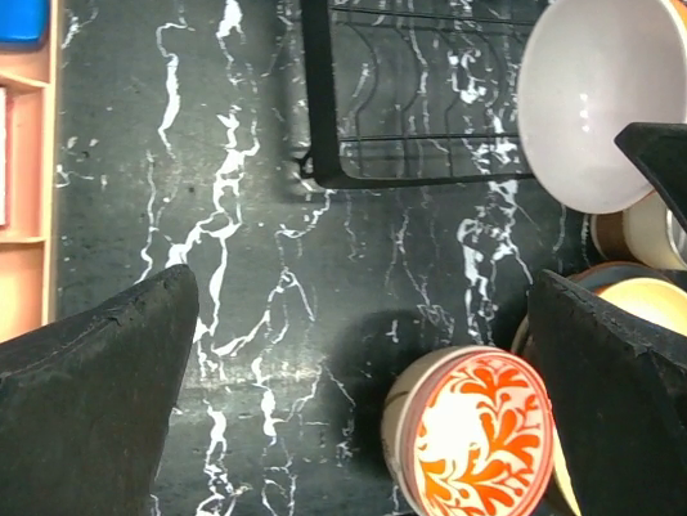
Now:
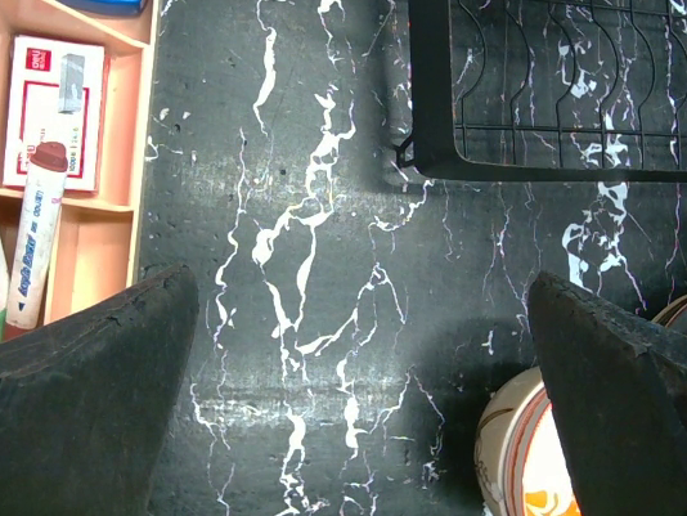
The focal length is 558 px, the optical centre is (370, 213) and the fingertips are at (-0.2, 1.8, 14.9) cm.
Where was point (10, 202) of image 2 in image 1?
out of view
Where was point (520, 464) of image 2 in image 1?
[412, 439]
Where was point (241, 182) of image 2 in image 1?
[151, 202]
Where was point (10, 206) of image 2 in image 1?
out of view
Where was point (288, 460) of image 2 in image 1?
[211, 451]
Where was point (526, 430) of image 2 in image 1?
[418, 409]
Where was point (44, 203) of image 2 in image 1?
out of view
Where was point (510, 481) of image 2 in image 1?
[405, 454]
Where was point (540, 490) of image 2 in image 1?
[440, 459]
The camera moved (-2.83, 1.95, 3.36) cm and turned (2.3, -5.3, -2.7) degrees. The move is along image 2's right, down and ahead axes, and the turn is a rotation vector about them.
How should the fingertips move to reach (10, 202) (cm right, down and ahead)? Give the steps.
Same point in image 1: out of view, so can't triangulate
Estimated depth ≈ 23.6 cm
Right of the camera ≈ -15.4 cm
Down from the camera ≈ -0.5 cm
Offset = (right, down, depth) − fingertips = (-15.4, -0.5, 23.6) − (-0.2, 1.8, 14.9) = (-15.2, -2.3, 8.7) cm
Between the fingers? no
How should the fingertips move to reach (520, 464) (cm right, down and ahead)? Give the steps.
Same point in image 1: (412, 439)
Lens distortion: small
Without the rotation = (412, 439) rotated by (-2.3, 5.3, 2.7) degrees = (454, 471)
Shift in x = 454 − 520 = -66 px
Pixels from centre = 454 − 370 = 84 px
Depth = (focal length × move right − pixels from centre × move ahead) ÷ shift = (558 × (-2.83) − 84 × 3.36) ÷ (-66) = (-1579.14 − 282.24) ÷ (-66) = -1861.38 ÷ (-66) = 28.2 cm
Right of the camera = (x − centre x) × depth ÷ focal length = (520 − 370) × 28.2 ÷ 558 = 7.6 cm
Down from the camera = (y − centre y) × depth ÷ focal length = (464 − 213) × 28.2 ÷ 558 = 12.7 cm
Offset = (right, down, depth) − fingertips = (7.6, 12.7, 28.2) − (-0.2, 1.8, 14.9) = (7.8, 10.9, 13.3) cm
Between the fingers? no
